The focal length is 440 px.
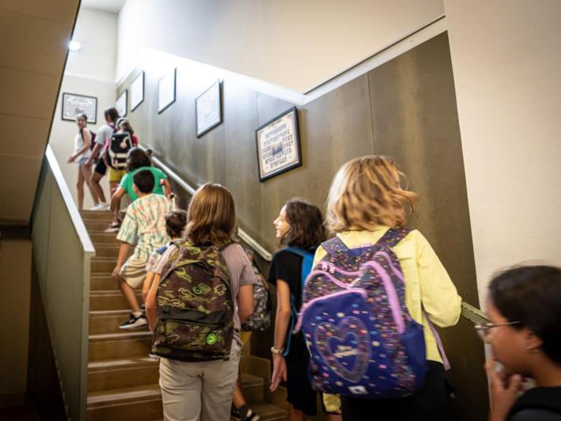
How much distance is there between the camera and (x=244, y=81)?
4636mm

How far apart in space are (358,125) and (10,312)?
16.6 ft

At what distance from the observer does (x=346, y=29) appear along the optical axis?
126 inches

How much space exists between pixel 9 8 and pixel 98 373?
273 cm

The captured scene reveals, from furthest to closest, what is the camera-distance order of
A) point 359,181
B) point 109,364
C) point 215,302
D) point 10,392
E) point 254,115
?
point 10,392, point 254,115, point 109,364, point 215,302, point 359,181

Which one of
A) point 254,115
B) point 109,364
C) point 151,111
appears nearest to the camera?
point 109,364

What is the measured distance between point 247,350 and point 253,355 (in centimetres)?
7

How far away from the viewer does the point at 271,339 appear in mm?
3700

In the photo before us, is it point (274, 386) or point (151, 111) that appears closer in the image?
point (274, 386)

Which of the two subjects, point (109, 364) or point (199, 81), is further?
point (199, 81)

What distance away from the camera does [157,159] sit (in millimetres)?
6735

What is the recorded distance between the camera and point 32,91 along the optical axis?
12.7 feet

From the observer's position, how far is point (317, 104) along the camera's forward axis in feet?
11.6

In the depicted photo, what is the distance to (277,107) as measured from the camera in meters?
4.05

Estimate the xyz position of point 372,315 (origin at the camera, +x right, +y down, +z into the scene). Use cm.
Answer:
(25, 28, 118)

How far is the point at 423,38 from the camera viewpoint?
266 centimetres

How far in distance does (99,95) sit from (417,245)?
9392mm

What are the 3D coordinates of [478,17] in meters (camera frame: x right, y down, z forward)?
(0.84, -0.82, 1.90)

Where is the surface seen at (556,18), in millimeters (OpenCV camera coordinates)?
(1015, -707, 1646)

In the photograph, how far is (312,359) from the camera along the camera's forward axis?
4.29 ft

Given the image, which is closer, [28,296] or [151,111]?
[28,296]

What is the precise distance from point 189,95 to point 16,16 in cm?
286

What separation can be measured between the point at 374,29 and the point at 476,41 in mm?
1188
